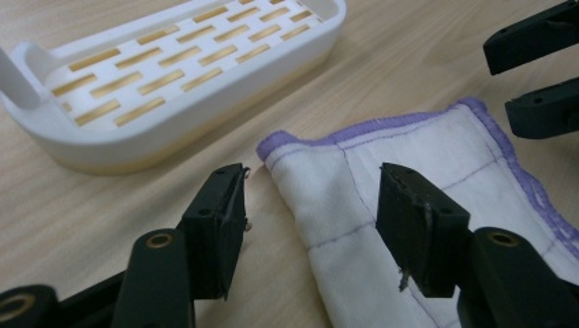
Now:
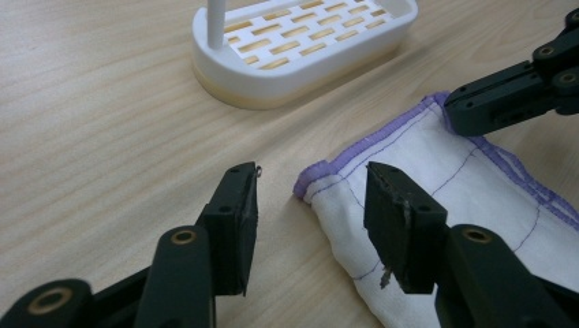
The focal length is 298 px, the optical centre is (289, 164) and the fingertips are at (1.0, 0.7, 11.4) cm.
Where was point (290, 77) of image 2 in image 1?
[159, 128]
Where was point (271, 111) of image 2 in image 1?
[142, 173]
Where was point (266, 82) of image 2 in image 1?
[117, 145]
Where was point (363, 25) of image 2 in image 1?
[279, 35]
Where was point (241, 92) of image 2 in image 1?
[83, 160]
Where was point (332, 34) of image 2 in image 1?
[233, 54]
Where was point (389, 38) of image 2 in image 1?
[315, 49]
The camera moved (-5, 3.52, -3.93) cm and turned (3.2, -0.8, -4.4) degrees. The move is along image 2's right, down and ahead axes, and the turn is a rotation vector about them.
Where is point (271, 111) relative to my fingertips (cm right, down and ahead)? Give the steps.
Same point in image 1: (142, 173)
Lens distortion: small
Without the rotation = (142, 173) rotated by (-3.2, 0.8, 4.4) degrees = (146, 178)
Disparity in x = 146 - 271 = -125 px
Pixels from centre = 146 - 289 = -143 px
Depth = (focal length · move right - pixels from centre · move ahead) / disparity = (298 · (-5) - (-143) · (-3.93)) / (-125) = (-1490 - 561.99) / (-125) = -2051.99 / (-125) = 16.4 cm
Right of the camera = (x - centre x) · depth / focal length = (271 - 289) · 16.4 / 298 = -1.0 cm
Down from the camera = (y - centre y) · depth / focal length = (111 - 164) · 16.4 / 298 = -2.9 cm
Offset = (right, down, depth) - fingertips = (-1.0, -2.9, 16.4) - (1.0, 0.7, 11.4) = (-2.0, -3.6, 5.0) cm
Would the fingertips close on that exact spot? no
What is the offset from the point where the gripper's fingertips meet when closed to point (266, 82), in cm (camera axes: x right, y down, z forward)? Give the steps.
Same point in image 1: (117, 145)
Lens distortion: small
Without the rotation = (117, 145) rotated by (-3.2, 0.8, 4.4) degrees = (124, 149)
Disparity in x = 124 - 266 = -142 px
Pixels from centre = 124 - 289 = -165 px
Depth = (focal length · move right - pixels from centre · move ahead) / disparity = (298 · (-5) - (-165) · (-3.93)) / (-142) = (-1490 - 648.45) / (-142) = -2138.45 / (-142) = 15.1 cm
Right of the camera = (x - centre x) · depth / focal length = (266 - 289) · 15.1 / 298 = -1.2 cm
Down from the camera = (y - centre y) · depth / focal length = (82 - 164) · 15.1 / 298 = -4.2 cm
Offset = (right, down, depth) - fingertips = (-1.2, -4.2, 15.1) - (1.0, 0.7, 11.4) = (-2.2, -4.9, 3.7) cm
Would the fingertips close on that exact spot? no
